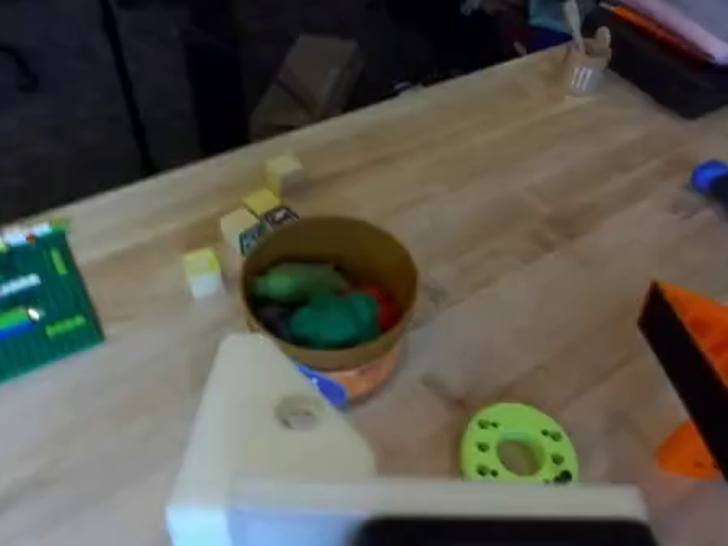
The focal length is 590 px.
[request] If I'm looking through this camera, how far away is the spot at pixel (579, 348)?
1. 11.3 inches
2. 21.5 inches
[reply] 2
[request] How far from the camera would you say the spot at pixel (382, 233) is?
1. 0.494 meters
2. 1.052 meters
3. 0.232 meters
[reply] 1
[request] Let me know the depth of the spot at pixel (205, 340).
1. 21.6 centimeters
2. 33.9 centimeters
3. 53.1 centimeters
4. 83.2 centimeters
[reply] 3
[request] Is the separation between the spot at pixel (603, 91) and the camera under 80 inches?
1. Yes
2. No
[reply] 1
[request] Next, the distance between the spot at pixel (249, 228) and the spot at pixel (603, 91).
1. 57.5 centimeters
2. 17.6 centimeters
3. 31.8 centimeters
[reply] 1
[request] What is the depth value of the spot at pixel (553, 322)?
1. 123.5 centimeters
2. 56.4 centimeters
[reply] 2
